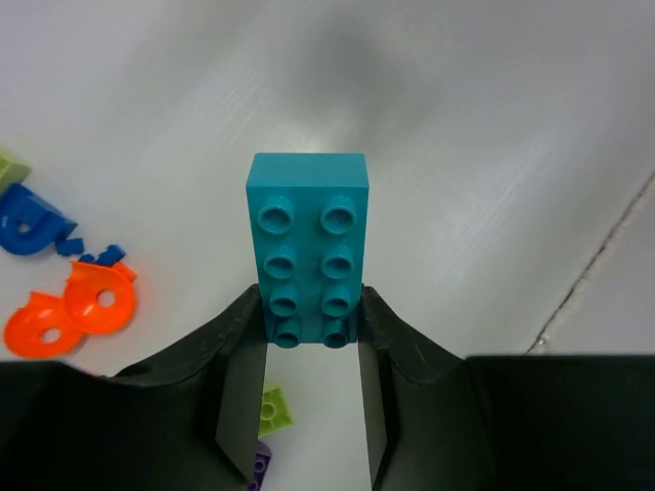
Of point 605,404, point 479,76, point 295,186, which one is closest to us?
point 605,404

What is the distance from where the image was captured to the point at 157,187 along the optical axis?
294mm

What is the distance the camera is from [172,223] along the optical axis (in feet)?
0.972

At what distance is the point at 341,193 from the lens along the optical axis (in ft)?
0.332

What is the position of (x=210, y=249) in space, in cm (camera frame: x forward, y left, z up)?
(30.0, 9.1, -0.3)

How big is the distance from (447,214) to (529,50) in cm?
15.4

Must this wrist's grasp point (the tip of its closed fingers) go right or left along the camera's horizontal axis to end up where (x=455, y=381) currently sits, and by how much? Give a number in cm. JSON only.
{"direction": "right", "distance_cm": 2.0}

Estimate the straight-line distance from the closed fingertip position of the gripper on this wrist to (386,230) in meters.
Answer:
0.178

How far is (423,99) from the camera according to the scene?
319mm

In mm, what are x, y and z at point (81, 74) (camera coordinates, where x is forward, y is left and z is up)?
(285, 180, 123)

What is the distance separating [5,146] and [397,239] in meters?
0.292

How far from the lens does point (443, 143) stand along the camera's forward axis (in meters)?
0.322

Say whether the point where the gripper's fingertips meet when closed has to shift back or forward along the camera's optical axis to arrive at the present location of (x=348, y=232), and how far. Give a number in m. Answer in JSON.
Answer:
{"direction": "back", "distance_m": 0.041}

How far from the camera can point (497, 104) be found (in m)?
0.327

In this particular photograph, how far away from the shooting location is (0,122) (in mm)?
279

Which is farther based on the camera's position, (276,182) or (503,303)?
(503,303)

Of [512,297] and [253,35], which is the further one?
[512,297]

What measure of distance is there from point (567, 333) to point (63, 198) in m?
0.410

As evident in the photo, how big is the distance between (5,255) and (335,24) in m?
0.296

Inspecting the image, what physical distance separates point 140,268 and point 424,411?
28.9 centimetres

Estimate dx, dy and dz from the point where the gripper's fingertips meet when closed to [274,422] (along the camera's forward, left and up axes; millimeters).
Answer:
(139, 34, -110)

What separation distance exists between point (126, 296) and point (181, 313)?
40 mm

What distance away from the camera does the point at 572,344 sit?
33.7 cm

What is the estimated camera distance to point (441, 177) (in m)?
0.322

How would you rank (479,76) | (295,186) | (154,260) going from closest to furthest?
(295,186) → (154,260) → (479,76)

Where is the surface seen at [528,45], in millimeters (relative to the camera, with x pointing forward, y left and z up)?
(329, -164, 166)

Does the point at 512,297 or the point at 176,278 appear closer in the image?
the point at 176,278
